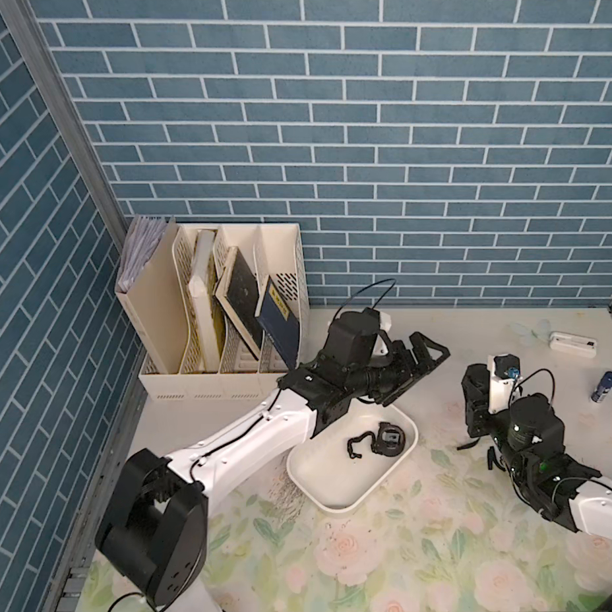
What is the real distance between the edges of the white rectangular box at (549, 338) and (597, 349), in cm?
11.5
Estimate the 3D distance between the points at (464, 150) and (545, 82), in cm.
17.6
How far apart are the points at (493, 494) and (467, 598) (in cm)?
19.3
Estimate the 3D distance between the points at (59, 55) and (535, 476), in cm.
101.6
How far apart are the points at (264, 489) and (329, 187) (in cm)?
62.3
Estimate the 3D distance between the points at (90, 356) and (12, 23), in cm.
57.0
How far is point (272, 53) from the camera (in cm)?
82.2
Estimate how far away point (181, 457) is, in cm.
48.4
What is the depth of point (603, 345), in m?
1.166
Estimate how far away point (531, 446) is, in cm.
64.9
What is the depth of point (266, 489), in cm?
93.1
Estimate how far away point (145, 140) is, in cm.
93.3
